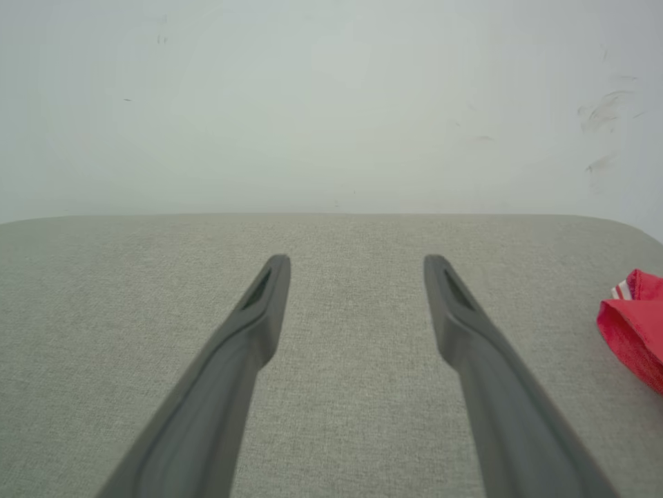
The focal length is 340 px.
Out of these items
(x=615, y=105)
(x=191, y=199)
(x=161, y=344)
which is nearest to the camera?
(x=161, y=344)

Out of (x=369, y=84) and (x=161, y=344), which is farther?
(x=369, y=84)

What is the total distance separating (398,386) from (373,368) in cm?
2.4

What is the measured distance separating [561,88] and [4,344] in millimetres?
780

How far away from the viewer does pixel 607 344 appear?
0.261 meters

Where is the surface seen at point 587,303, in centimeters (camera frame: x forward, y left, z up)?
(30.0, -24.3, -5.2)

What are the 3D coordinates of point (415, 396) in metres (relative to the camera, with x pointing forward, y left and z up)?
(0.240, -0.061, -0.106)

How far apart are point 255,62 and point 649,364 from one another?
0.644 m

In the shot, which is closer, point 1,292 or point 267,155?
point 1,292

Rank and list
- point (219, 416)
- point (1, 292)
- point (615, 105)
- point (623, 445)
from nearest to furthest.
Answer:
1. point (219, 416)
2. point (623, 445)
3. point (1, 292)
4. point (615, 105)

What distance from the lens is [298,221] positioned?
0.491 m

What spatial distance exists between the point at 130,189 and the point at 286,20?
489 millimetres

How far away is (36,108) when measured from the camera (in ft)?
2.281

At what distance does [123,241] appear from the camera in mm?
488

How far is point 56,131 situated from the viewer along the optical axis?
0.714 m

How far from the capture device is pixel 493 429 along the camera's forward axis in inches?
2.33

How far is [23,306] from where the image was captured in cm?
36.9

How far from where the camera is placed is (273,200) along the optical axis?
0.706m

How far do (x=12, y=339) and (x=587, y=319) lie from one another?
1.754ft

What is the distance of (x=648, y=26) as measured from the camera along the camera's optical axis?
1.432ft

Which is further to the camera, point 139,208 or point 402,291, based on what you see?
point 139,208

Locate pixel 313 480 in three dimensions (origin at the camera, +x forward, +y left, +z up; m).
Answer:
(0.206, 0.011, -0.141)

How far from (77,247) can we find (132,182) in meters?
0.308
